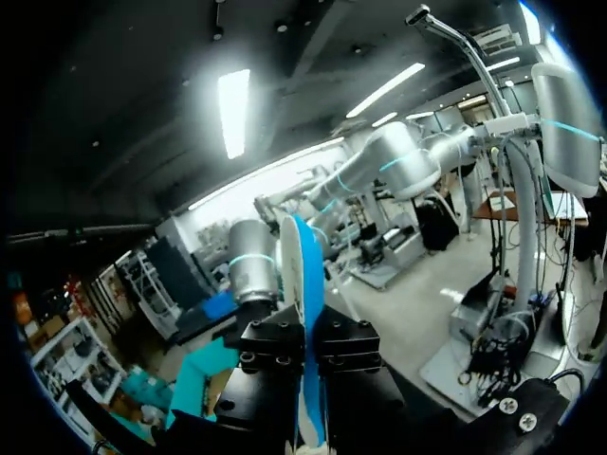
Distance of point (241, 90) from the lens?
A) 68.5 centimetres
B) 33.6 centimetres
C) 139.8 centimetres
C) 139.8 centimetres
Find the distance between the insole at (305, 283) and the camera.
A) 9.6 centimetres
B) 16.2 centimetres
A) 9.6 centimetres
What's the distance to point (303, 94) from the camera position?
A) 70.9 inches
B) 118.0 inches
B) 118.0 inches
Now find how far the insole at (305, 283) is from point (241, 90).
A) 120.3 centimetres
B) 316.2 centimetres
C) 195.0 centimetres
C) 195.0 centimetres
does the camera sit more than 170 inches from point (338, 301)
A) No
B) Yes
A) No
